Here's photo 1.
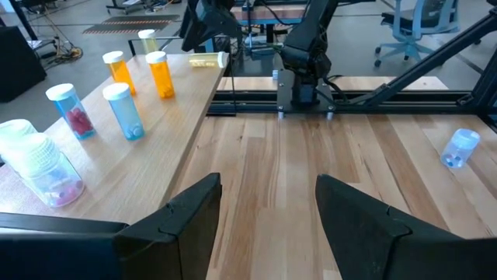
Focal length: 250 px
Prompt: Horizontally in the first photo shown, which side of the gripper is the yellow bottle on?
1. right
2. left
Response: 2

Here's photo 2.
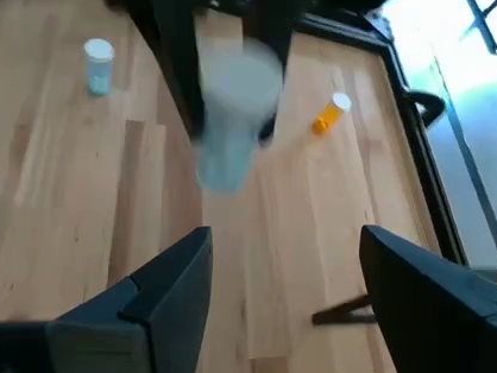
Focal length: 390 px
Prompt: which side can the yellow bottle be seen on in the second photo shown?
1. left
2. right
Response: 2

